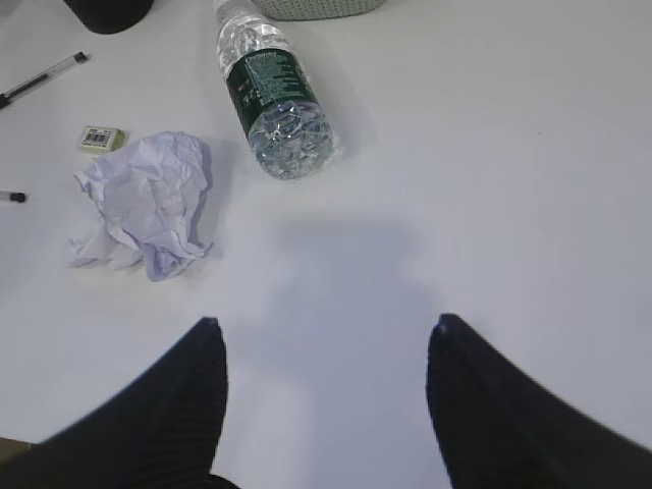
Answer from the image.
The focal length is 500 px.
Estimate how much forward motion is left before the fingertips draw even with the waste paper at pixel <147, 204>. Approximately 8.8 inches
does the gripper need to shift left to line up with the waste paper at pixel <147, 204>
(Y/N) Y
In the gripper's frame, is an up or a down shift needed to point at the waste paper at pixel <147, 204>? Down
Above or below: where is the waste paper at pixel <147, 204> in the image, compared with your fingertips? Above
